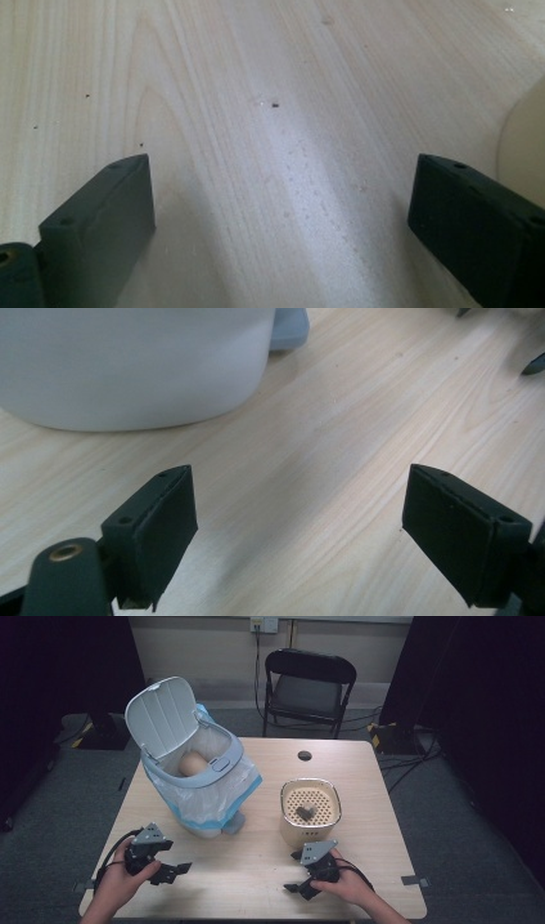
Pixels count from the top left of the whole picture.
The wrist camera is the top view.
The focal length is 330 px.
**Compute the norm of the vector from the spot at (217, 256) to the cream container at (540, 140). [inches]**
Approximately 4 in.

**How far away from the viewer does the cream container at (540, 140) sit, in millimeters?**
Estimated at 100 mm.

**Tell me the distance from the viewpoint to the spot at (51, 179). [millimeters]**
106 mm.

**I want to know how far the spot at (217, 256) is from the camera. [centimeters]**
The spot at (217, 256) sits about 10 cm away.

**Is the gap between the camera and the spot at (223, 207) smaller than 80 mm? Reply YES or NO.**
NO

